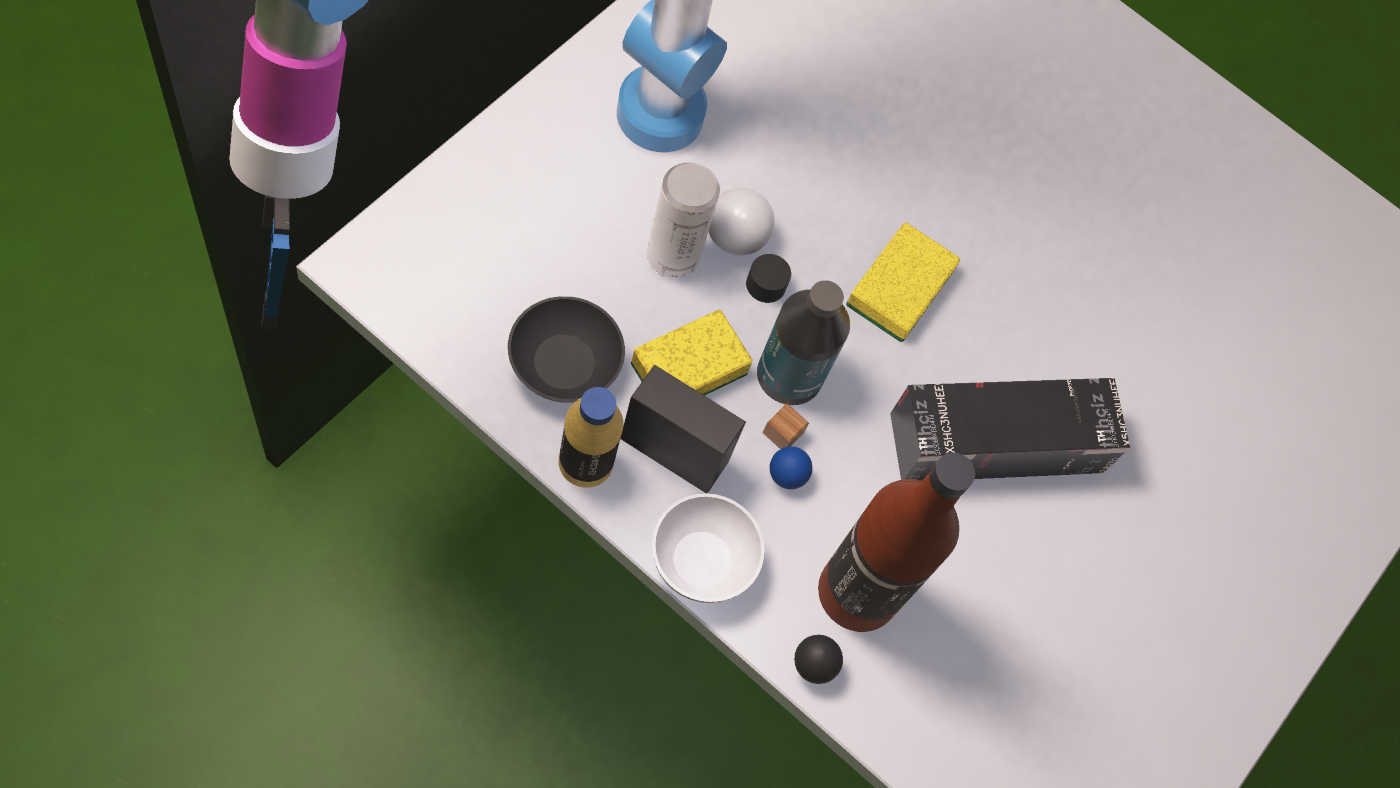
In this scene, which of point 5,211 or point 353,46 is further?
point 5,211

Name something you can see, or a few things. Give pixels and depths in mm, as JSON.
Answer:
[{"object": "bowl", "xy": [707, 548], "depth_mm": 1414}]

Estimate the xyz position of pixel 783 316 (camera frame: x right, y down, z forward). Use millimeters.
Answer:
(74, -69, 1392)

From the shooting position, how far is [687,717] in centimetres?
207.1

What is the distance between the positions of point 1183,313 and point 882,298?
32.6 centimetres

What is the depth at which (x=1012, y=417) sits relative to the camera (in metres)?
1.44

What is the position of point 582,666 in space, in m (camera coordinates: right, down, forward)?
(-0.156, 0.363, 2.079)

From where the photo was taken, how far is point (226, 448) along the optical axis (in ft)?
6.99

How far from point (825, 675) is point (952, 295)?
43.0 centimetres

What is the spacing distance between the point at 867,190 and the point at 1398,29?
1629mm

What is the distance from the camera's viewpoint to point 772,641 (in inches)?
54.76

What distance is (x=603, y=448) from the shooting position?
4.406 feet

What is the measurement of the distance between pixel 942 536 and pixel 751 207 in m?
0.42

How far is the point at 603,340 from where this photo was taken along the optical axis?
1.47m

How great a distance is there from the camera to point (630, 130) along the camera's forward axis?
1.57 m

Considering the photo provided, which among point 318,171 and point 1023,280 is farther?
point 1023,280

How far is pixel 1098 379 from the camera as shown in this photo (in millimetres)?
1471

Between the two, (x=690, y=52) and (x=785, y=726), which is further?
(x=785, y=726)
